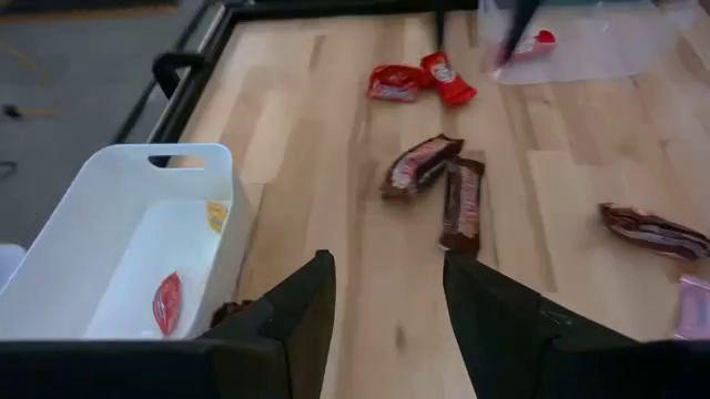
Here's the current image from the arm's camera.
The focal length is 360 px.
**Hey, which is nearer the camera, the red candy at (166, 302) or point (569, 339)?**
Point (569, 339)

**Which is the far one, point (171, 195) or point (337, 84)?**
Point (337, 84)

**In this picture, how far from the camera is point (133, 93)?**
201.8 cm

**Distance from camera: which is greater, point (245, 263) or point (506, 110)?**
Point (506, 110)

